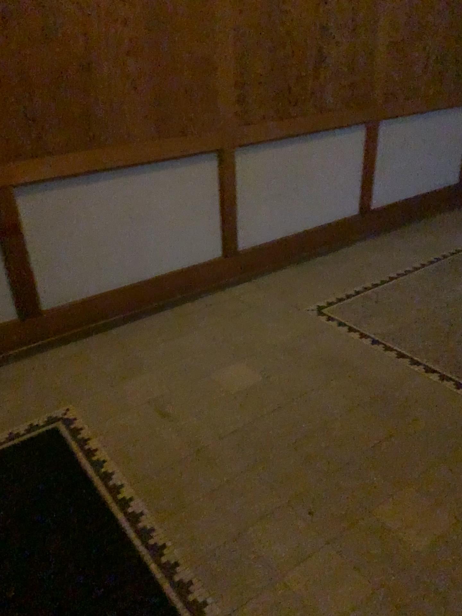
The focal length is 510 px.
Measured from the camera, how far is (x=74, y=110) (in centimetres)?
239

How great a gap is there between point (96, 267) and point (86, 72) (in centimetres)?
97

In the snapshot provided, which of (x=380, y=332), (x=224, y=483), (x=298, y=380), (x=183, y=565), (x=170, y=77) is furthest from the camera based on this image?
(x=380, y=332)

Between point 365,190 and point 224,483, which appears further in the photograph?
point 365,190

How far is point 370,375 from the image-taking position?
2449mm

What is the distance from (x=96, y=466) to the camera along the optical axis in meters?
1.97

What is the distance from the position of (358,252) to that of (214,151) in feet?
4.66

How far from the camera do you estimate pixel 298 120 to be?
320 centimetres

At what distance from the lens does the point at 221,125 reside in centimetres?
289

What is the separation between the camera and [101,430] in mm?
2160

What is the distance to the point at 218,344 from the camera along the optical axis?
2.73m

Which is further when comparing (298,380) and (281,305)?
(281,305)

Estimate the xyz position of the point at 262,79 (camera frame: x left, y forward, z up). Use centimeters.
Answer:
(-18, 293, 126)

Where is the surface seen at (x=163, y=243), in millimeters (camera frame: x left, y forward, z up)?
(386, 2990, 339)

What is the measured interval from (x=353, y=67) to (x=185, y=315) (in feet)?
6.30

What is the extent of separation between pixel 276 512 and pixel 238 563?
9.0 inches

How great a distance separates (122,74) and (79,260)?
0.95 metres

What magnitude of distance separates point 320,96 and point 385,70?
608 millimetres

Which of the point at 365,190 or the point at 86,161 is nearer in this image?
the point at 86,161

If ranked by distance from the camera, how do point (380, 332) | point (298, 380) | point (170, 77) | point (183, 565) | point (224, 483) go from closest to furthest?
1. point (183, 565)
2. point (224, 483)
3. point (298, 380)
4. point (170, 77)
5. point (380, 332)

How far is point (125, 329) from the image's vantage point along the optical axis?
2898 millimetres

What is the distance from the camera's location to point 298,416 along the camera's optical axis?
2.20 metres

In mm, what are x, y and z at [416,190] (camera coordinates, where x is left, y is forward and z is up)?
(-1537, 4242, 917)
